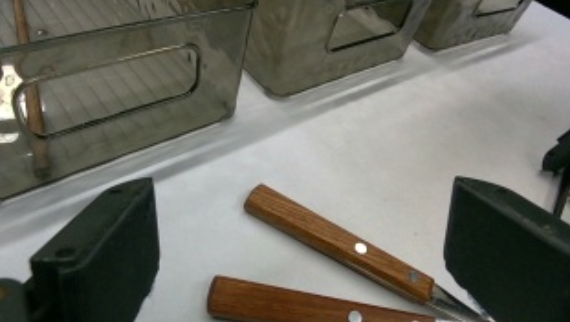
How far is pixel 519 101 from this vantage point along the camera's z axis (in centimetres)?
34.9

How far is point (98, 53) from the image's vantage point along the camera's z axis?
0.161 m

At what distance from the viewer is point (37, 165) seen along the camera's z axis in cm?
17.7

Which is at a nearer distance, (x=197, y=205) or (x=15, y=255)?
(x=15, y=255)

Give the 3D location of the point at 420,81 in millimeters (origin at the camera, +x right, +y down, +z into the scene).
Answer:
(112, -66, 335)

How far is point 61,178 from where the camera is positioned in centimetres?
19.2

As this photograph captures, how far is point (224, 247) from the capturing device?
0.190 meters

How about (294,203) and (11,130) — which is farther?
(294,203)

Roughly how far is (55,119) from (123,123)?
4.5 centimetres

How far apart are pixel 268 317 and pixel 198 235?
0.054 m

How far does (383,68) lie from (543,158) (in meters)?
0.137

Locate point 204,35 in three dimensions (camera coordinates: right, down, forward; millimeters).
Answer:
(-39, -60, 191)

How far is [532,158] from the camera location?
29.6cm

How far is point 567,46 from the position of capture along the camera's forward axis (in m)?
0.457

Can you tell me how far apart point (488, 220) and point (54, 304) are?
83mm

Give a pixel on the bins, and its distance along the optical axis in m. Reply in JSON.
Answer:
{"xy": [92, 90], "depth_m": 0.215}

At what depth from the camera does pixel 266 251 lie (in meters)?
0.194

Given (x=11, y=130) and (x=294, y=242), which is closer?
(x=11, y=130)
